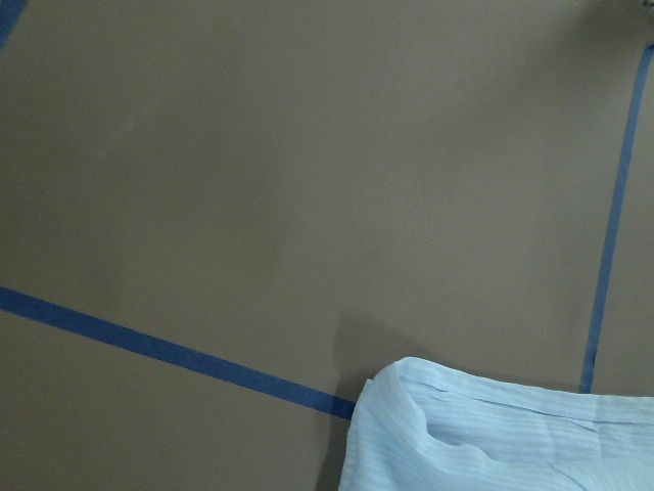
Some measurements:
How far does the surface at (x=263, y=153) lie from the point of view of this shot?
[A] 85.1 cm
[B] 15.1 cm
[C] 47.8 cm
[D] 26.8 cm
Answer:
D
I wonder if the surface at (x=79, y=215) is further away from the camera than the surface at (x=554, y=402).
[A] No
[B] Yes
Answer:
A
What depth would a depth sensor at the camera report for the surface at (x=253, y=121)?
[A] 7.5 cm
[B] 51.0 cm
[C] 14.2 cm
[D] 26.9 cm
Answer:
D
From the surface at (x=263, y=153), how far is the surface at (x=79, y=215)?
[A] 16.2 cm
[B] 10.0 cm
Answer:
B
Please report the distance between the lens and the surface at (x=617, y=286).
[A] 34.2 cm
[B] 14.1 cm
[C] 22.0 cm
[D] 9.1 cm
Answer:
A
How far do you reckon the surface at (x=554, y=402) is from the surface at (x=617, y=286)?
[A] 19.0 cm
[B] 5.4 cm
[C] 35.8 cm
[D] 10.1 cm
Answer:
D
